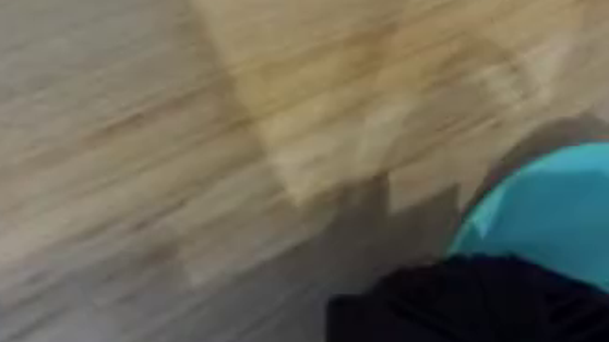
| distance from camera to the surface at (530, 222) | 21.0 centimetres |
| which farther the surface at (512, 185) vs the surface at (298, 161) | the surface at (512, 185) |
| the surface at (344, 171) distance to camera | 16.4 centimetres |
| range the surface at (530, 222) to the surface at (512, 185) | 1.4 centimetres |
